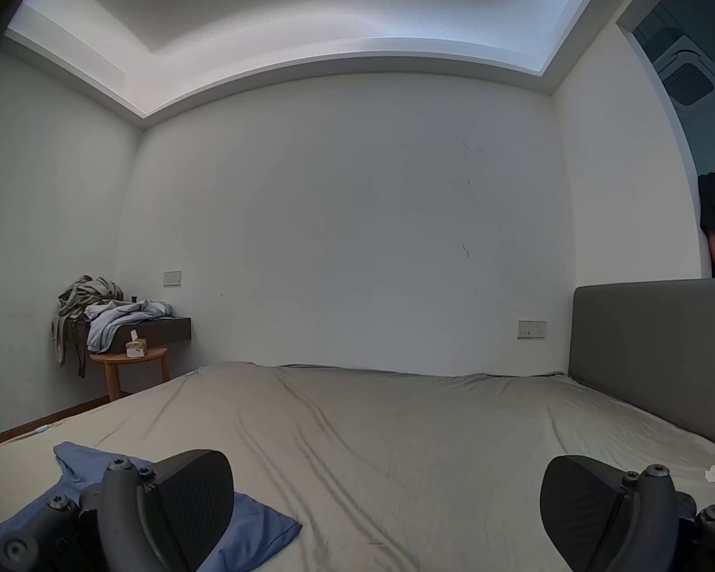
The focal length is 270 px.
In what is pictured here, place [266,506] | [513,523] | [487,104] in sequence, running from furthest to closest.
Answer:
1. [487,104]
2. [266,506]
3. [513,523]

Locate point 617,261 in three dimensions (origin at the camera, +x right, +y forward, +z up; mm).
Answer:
(1186, 882, 159)

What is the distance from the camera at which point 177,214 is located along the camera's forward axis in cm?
162.2

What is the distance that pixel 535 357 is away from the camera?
124.0 cm

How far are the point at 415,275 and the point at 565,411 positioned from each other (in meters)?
0.935

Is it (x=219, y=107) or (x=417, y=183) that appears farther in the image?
(x=219, y=107)

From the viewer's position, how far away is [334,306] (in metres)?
1.424

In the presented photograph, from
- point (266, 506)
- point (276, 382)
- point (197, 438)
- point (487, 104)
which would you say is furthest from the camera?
point (487, 104)

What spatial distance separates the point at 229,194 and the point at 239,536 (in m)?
1.712

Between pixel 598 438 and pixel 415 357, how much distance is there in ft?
3.098

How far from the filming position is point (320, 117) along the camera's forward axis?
59.55 inches

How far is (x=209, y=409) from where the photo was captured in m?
0.783

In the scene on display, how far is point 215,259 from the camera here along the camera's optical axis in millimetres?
1551

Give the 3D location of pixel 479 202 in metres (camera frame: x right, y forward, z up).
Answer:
(0.643, 1.343, 0.467)

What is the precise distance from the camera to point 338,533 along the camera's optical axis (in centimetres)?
31.8

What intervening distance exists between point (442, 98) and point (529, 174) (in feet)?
2.316

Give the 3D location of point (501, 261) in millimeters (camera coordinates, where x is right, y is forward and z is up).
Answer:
(751, 1306, 144)

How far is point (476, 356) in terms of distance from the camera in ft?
4.250

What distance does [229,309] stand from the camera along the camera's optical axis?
1.519 meters

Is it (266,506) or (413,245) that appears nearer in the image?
(266,506)

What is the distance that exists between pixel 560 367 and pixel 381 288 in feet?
3.675

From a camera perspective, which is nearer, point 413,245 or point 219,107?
point 413,245

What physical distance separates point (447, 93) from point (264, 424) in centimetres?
194.9
